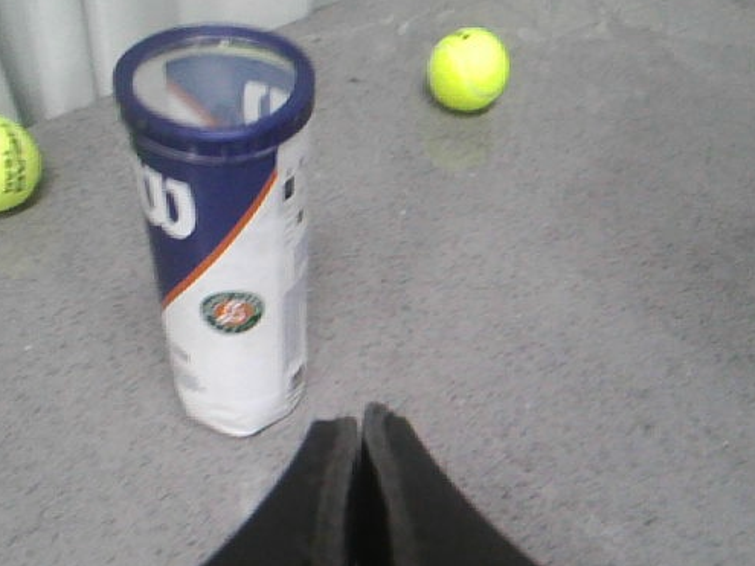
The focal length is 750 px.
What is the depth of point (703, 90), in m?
0.695
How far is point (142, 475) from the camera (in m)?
0.401
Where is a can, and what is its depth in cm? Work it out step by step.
Position in the image: (212, 98)
Endpoints: (147, 230), (307, 230)
Size in pixels = 307 - 147 = 160 px
True size ≈ 6.7 cm
Distance from the camera = focal length · true size / size in pixels = 750 · 6.7 / 160 = 31.4 cm
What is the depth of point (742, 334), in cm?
49.7
